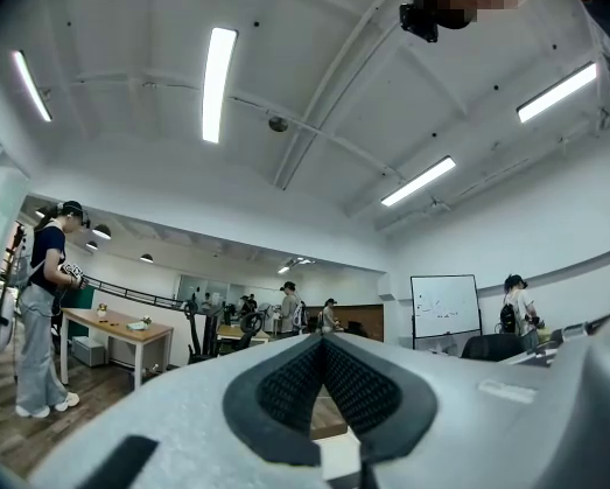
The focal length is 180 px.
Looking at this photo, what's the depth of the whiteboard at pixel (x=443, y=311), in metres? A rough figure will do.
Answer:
Approx. 2.0 meters
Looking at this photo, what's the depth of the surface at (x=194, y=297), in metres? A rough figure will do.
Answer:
Approx. 4.6 meters
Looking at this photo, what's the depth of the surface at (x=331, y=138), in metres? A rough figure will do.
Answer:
Approx. 1.7 meters
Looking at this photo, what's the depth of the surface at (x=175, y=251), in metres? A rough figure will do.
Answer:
Approx. 4.8 meters
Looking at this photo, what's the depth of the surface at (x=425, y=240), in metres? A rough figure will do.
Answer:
Approx. 3.1 meters
